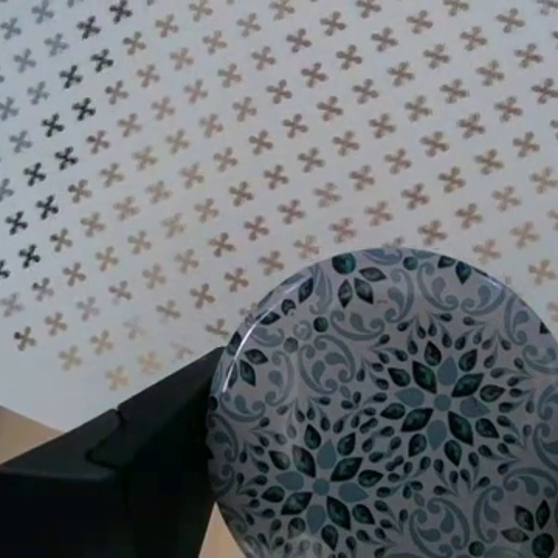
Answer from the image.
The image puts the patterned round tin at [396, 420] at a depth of 0.080 m.
